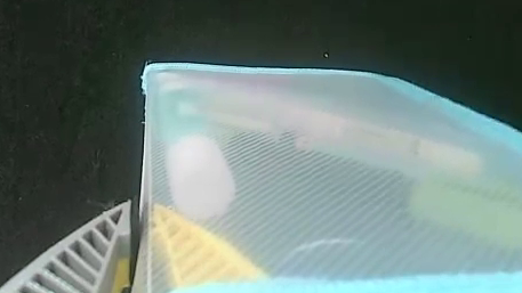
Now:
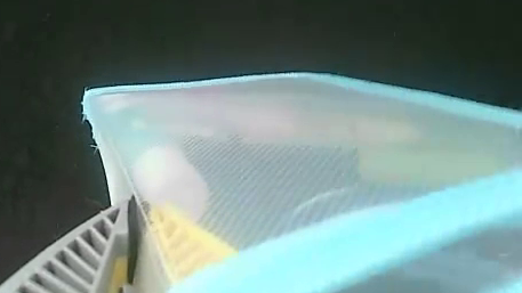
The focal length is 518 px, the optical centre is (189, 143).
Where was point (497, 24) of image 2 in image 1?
out of view
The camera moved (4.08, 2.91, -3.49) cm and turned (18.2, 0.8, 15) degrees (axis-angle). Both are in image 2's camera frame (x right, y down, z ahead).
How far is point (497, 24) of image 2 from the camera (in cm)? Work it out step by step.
In image 1: out of view, so can't triangulate
Depth by eye ~ 32.6 cm
